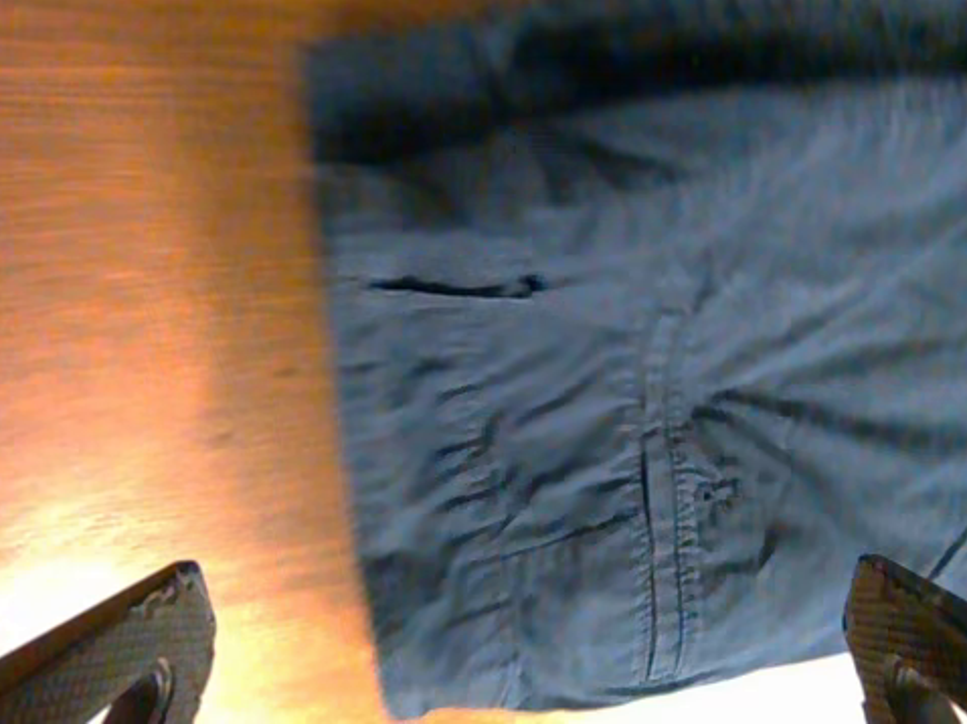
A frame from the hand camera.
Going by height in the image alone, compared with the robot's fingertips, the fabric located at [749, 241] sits higher.
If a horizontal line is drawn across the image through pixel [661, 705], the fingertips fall above it.
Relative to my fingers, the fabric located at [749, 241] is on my right.
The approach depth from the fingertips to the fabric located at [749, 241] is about 142 mm.
